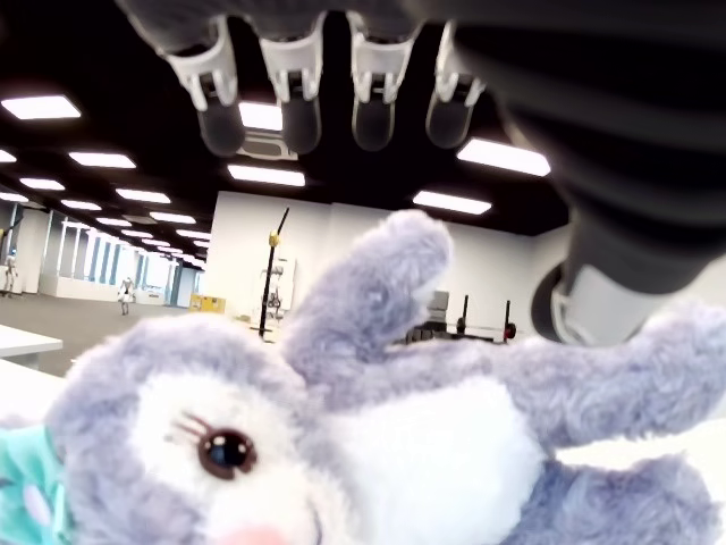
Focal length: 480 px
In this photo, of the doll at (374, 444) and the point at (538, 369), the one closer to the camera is the doll at (374, 444).
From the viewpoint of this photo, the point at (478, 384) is 16.6 centimeters away.
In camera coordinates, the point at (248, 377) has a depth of 13.6 centimeters.
